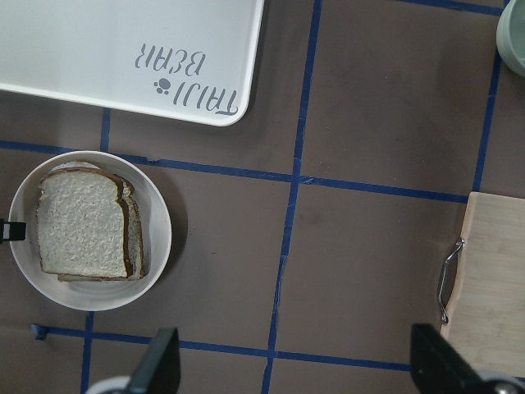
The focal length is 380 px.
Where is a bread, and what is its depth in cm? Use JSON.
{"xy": [83, 209], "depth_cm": 44.0}
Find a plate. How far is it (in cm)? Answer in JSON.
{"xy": [84, 295], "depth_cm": 48.5}
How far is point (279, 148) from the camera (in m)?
0.482
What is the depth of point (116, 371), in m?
0.510
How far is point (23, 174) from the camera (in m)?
0.482
